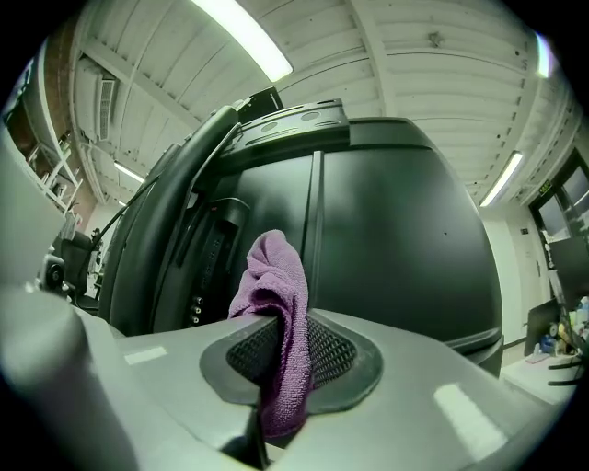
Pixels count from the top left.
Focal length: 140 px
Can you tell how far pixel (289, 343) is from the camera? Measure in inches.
3.7
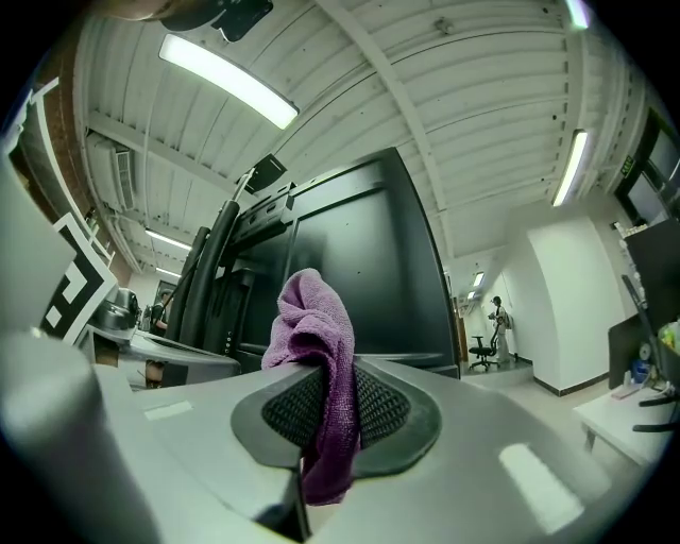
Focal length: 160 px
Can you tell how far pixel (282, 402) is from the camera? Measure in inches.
2.4
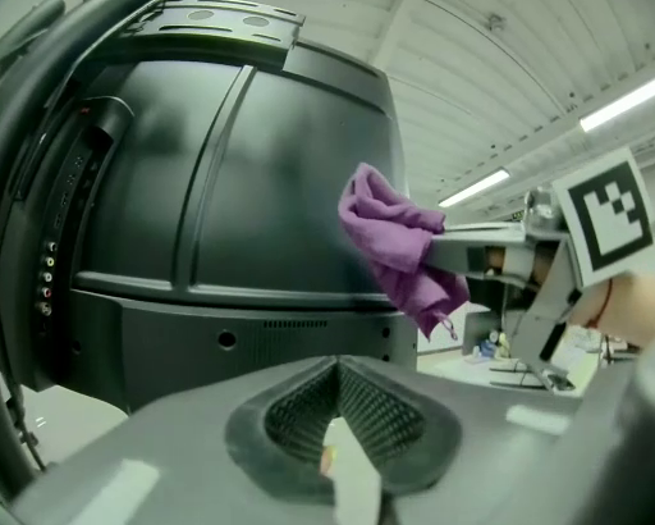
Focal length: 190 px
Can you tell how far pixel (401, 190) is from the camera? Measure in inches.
10.8
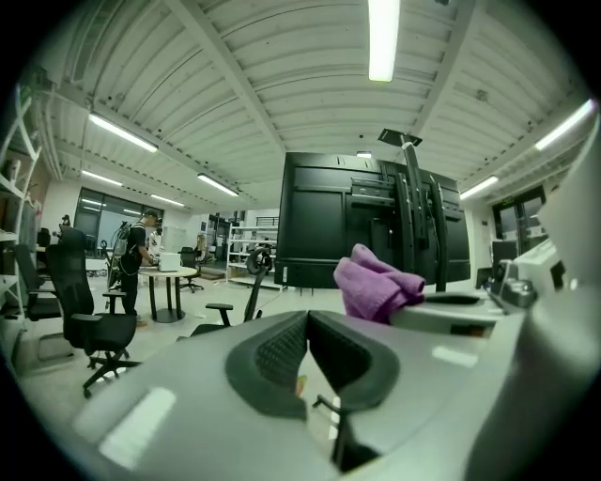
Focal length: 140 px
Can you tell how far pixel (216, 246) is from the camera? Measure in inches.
173.3
